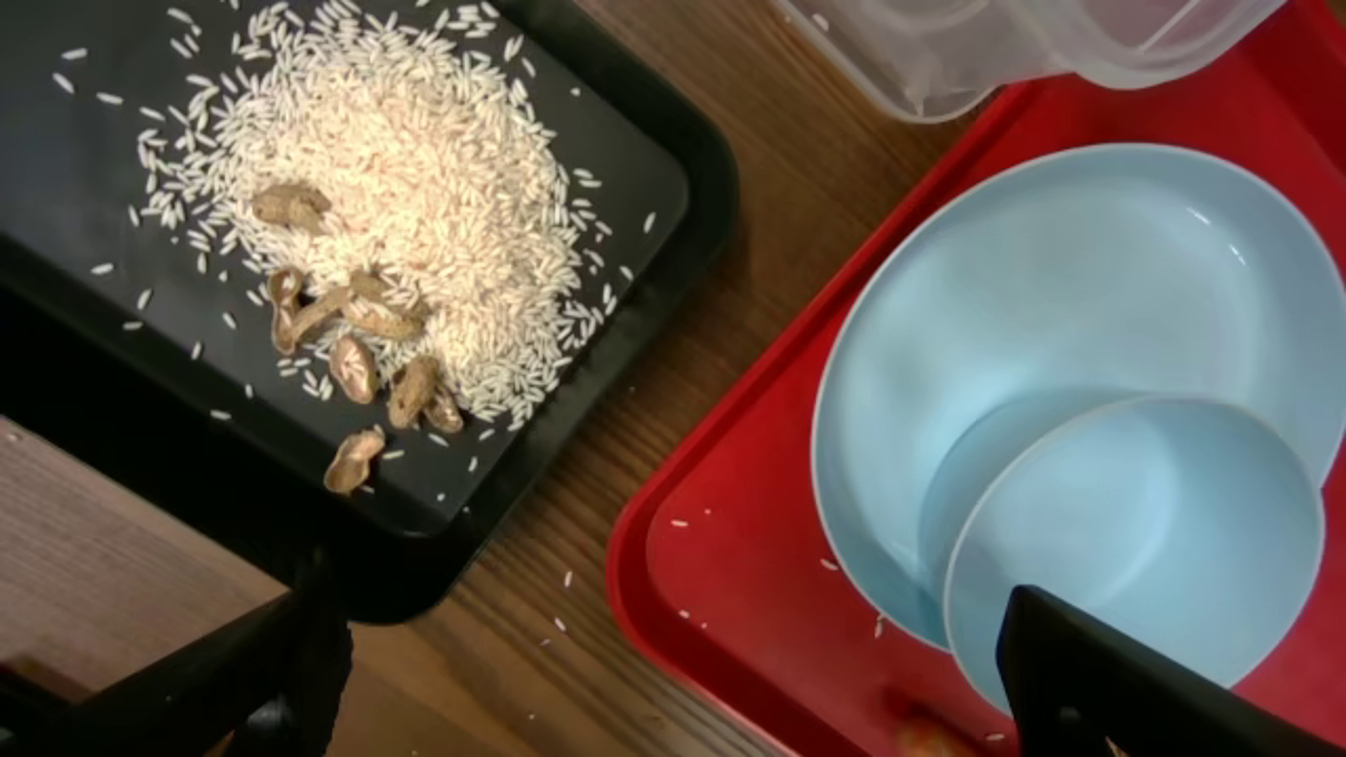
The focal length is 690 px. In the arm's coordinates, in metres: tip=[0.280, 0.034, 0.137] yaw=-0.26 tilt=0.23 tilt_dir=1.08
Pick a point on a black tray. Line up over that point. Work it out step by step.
Black tray: pixel (110, 392)
Going straight down, the gripper lands at: (649, 380)
Offset right in the picture ≈ -0.175 m
Offset up in the picture ≈ 0.000 m
Picture right, in the arm's axes = (cos(yaw), sin(yaw)) = (cos(-0.26), sin(-0.26)) = (0.966, -0.257)
Picture up, in the arm's axes = (-sin(yaw), cos(yaw)) = (0.257, 0.966)
Move = offset right * picture right + offset up * picture up = -0.175 * (0.966, -0.257) + 0.000 * (0.257, 0.966) = (-0.169, 0.045) m
Target = tip + move = (0.280, 0.034) + (-0.169, 0.045) = (0.111, 0.079) m
Length of the move = sqrt((-0.169)^2 + 0.045^2) = 0.175 m
Lined up before the move (within 0.02 m)? 0.175 >= 0.02, so no
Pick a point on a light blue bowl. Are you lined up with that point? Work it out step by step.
Light blue bowl: pixel (1151, 512)
Going straight down, the gripper lands at: (649, 380)
Offset right in the picture ≈ 0.190 m
Offset up in the picture ≈ -0.051 m
Picture right, in the arm's axes = (cos(yaw), sin(yaw)) = (cos(-0.26), sin(-0.26)) = (0.966, -0.257)
Picture up, in the arm's axes = (-sin(yaw), cos(yaw)) = (0.257, 0.966)
Move = offset right * picture right + offset up * picture up = 0.190 * (0.966, -0.257) + (-0.051) * (0.257, 0.966) = (0.170, -0.098) m
Target = tip + move = (0.280, 0.034) + (0.170, -0.098) = (0.450, -0.064) m
Length of the move = sqrt(0.170^2 + (-0.098)^2) = 0.196 m
Lined up (within 0.02 m)? 0.196 >= 0.02, so no
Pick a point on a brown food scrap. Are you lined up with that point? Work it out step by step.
Brown food scrap: pixel (348, 472)
Going straight down, the gripper lands at: (649, 380)
Offset right in the picture ≈ -0.106 m
Offset up in the picture ≈ -0.031 m
Picture right, in the arm's axes = (cos(yaw), sin(yaw)) = (cos(-0.26), sin(-0.26)) = (0.966, -0.257)
Picture up, in the arm's axes = (-sin(yaw), cos(yaw)) = (0.257, 0.966)
Move = offset right * picture right + offset up * picture up = -0.106 * (0.966, -0.257) + (-0.031) * (0.257, 0.966) = (-0.110, -0.003) m
Target = tip + move = (0.280, 0.034) + (-0.110, -0.003) = (0.170, 0.031) m
Length of the move = sqrt((-0.110)^2 + (-0.003)^2) = 0.110 m
Lined up (within 0.02 m)? 0.110 >= 0.02, so no
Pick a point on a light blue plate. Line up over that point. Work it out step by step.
Light blue plate: pixel (1124, 270)
Going straight down, the gripper lands at: (649, 380)
Offset right in the picture ≈ 0.165 m
Offset up in the picture ≈ 0.040 m
Picture right, in the arm's axes = (cos(yaw), sin(yaw)) = (cos(-0.26), sin(-0.26)) = (0.966, -0.257)
Picture up, in the arm's axes = (-sin(yaw), cos(yaw)) = (0.257, 0.966)
Move = offset right * picture right + offset up * picture up = 0.165 * (0.966, -0.257) + 0.040 * (0.257, 0.966) = (0.170, -0.004) m
Target = tip + move = (0.280, 0.034) + (0.170, -0.004) = (0.450, 0.030) m
Length of the move = sqrt(0.170^2 + (-0.004)^2) = 0.170 m
Lined up before the move (within 0.02 m)? 0.170 >= 0.02, so no
